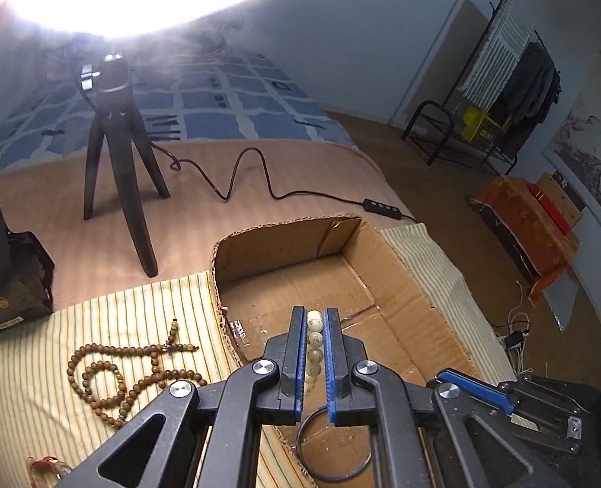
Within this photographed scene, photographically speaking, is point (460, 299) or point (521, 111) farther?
point (521, 111)

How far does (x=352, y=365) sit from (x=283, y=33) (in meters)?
1.590

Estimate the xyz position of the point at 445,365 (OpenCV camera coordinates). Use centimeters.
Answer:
(14.1, 11.9, 21.4)

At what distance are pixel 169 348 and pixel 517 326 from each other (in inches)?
49.91

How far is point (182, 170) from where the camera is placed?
13.57 inches

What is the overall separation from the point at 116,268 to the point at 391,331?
0.296 metres

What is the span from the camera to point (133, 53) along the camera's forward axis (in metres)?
0.586

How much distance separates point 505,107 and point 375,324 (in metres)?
2.249

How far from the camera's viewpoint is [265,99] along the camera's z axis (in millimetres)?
652

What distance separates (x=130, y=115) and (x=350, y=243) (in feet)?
0.849

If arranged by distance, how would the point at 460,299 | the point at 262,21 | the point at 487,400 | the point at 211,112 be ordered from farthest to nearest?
the point at 262,21, the point at 211,112, the point at 460,299, the point at 487,400

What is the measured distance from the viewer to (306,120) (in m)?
0.612

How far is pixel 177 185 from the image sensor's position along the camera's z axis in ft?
1.063

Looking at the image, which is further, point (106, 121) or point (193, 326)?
point (193, 326)

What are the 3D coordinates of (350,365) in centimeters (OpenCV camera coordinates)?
(1.6, 4.0, 8.1)

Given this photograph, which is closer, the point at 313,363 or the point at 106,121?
the point at 313,363

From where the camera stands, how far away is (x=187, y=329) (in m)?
0.208

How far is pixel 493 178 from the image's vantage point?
2.115 metres

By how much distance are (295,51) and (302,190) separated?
1333 mm

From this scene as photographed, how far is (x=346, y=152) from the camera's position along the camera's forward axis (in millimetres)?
525

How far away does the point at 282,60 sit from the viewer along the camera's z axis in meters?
1.264

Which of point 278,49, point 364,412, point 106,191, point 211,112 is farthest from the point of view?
point 278,49

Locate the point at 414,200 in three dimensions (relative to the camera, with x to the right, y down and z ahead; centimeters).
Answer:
(55.3, -21.6, 119.8)
